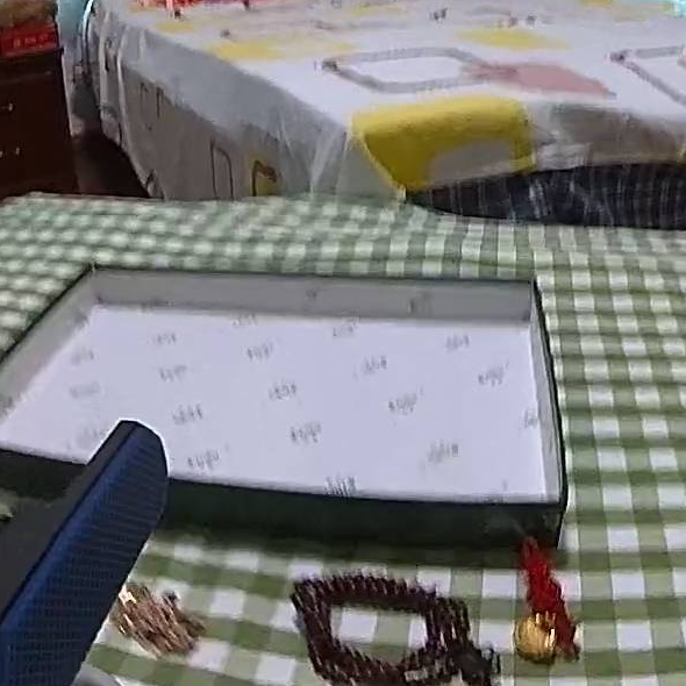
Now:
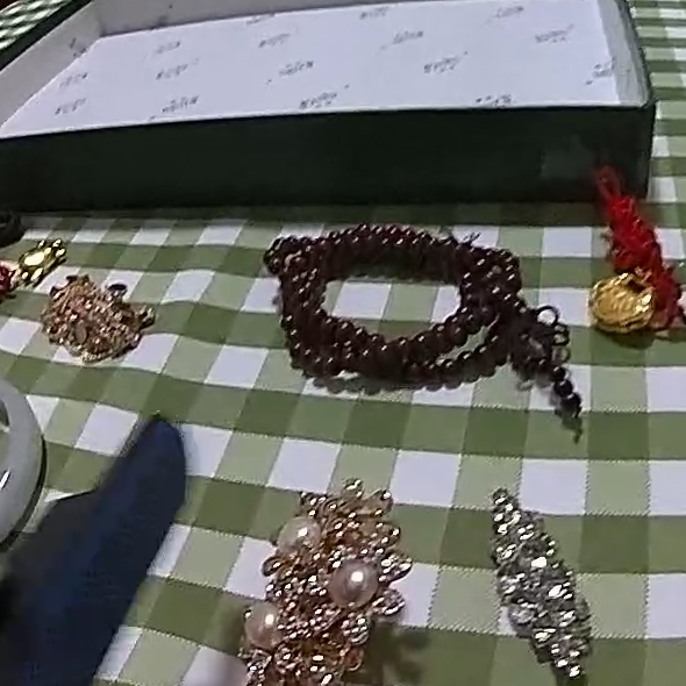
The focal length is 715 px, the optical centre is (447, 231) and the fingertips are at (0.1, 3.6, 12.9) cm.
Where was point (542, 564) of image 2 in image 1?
out of view
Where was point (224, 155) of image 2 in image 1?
[240, 501]
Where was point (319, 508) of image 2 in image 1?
out of view
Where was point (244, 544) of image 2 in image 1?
out of view
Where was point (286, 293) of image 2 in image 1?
[306, 623]
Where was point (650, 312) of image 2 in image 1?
[554, 645]
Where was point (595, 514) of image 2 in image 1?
out of view
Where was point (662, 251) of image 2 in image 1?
[564, 599]
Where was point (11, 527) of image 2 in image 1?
out of view
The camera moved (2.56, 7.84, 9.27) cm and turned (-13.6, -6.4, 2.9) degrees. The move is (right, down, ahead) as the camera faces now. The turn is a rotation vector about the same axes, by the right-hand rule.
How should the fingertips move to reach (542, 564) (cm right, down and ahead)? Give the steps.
In image 1: out of view, so can't triangulate
Depth ≈ 12.5 cm
Right of the camera ≈ 1.8 cm
Down from the camera ≈ 6.4 cm
Offset = (right, down, depth) - fingertips = (1.8, 6.4, 12.5) - (0.1, 3.6, 12.9) = (1.7, 2.8, -0.4) cm
Is that point where the fingertips would close? no
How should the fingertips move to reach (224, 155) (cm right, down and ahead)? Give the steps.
In image 1: (240, 501)
Lens distortion: too large to triangulate
Depth ≈ 23.3 cm
Right of the camera ≈ -7.5 cm
Down from the camera ≈ -2.6 cm
Offset = (right, down, depth) - fingertips = (-7.5, -2.6, 23.3) - (0.1, 3.6, 12.9) = (-7.6, -6.2, 10.4) cm
Is that point where the fingertips would close? no
